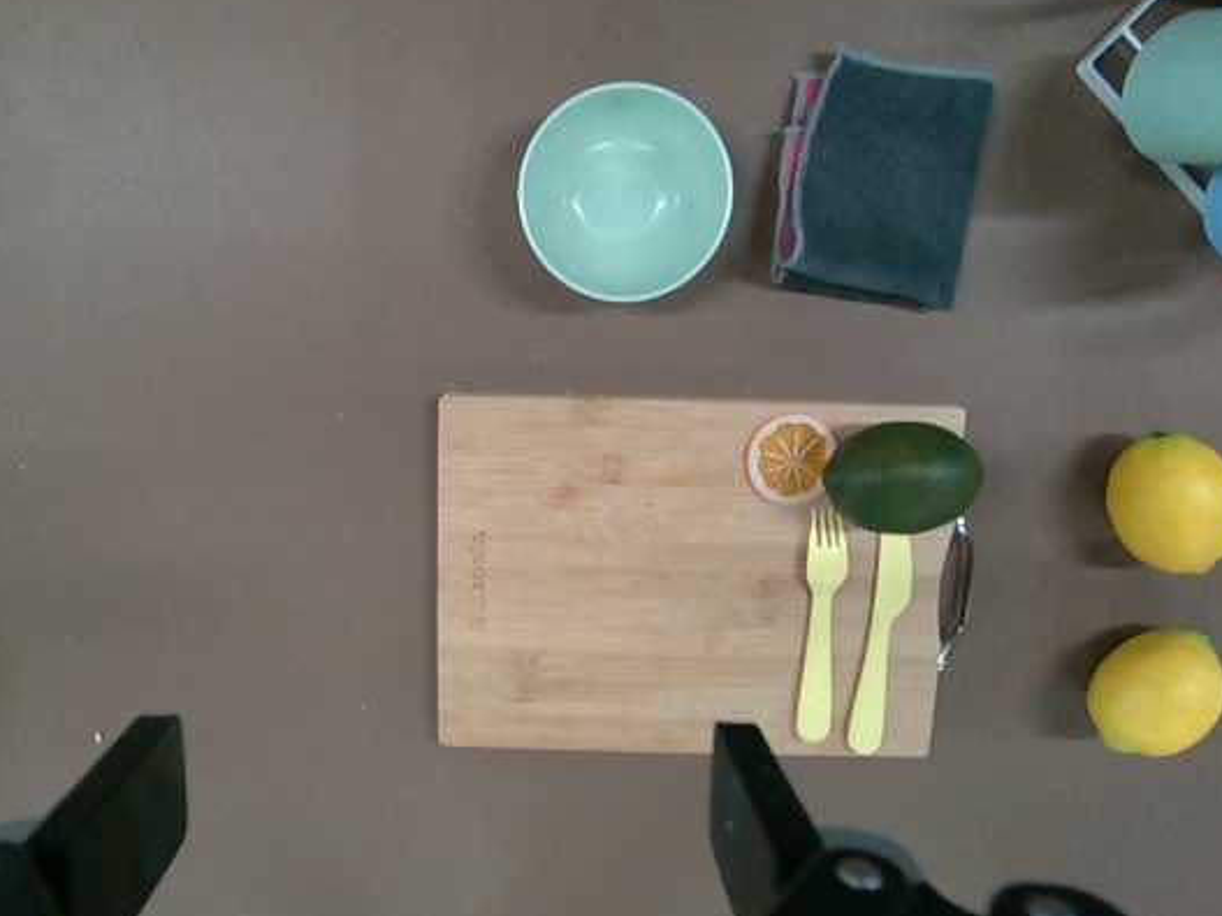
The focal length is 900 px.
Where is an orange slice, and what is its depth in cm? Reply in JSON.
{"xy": [791, 448], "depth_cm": 55.7}
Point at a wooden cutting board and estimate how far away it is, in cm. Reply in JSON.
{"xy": [627, 599], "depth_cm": 58.2}
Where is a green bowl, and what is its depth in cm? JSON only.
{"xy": [627, 168], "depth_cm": 53.7}
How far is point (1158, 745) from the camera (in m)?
0.55
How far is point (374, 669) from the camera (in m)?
0.61
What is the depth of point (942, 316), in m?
0.56
